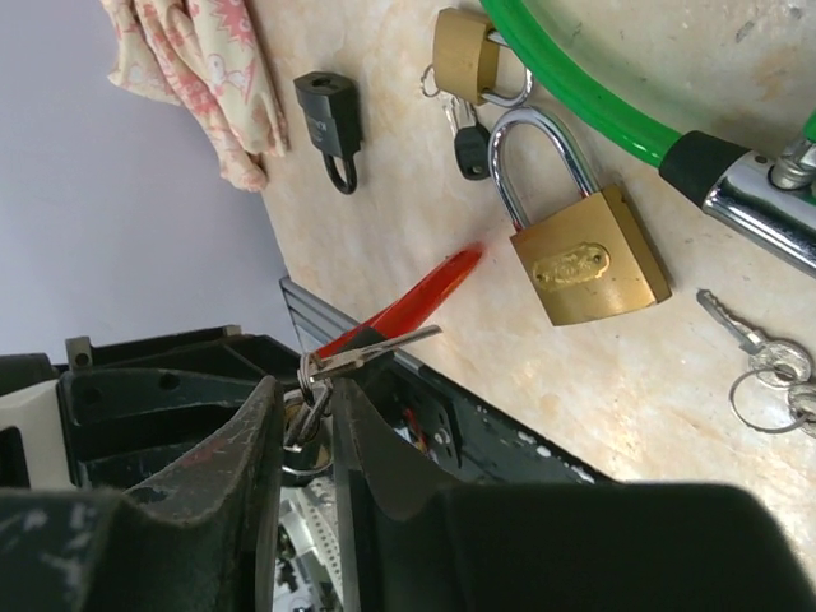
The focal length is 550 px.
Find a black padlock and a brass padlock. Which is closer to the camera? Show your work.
Black padlock: at (328, 98), depth: about 36.4 cm
Brass padlock: at (587, 258), depth: about 22.9 cm
Comparison: 22.9 < 36.4
Closer: brass padlock
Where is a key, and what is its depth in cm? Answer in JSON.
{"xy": [778, 357], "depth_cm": 18.9}
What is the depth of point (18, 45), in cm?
60.2
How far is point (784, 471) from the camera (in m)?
0.207
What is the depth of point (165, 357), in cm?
26.2
